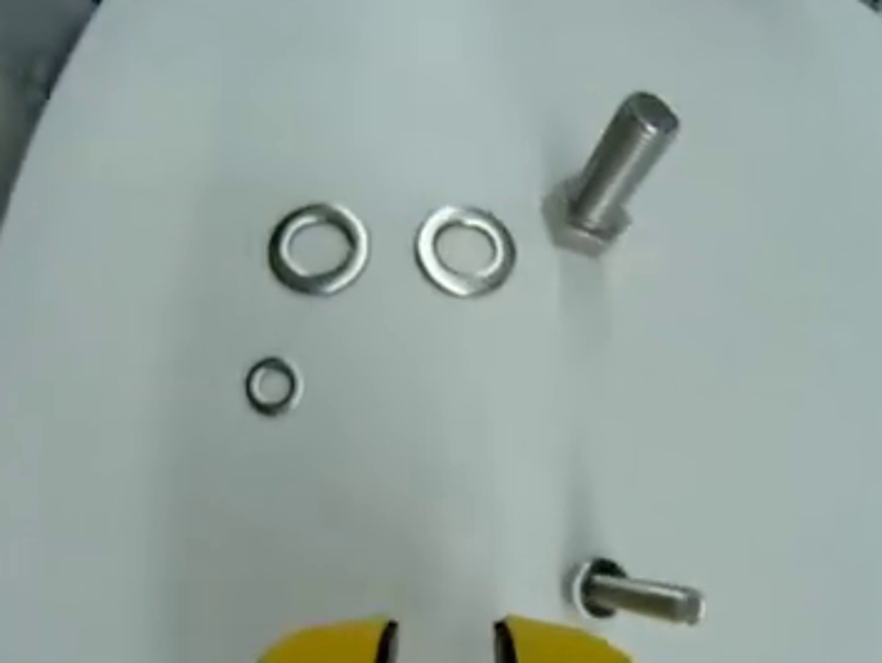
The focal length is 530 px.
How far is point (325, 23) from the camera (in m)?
0.209
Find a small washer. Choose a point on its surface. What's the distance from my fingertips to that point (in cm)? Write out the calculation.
Where the fingertips would meet: at (443, 631), depth ≈ 12.5 cm
Small washer: at (462, 285), depth ≈ 17.9 cm
Ahead = object depth - fingertip depth = 17.9 - 12.5 = 5.4 cm
Right of the fingertips ≈ 0.8 cm
Down from the fingertips ≈ -9.7 cm
Straight-line distance = √(ahead² + right² + down²) = √(5.4² + 0.8² + (-9.7)²) = 11.1 cm
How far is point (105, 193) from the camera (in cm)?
17.6
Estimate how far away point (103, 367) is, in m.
0.160
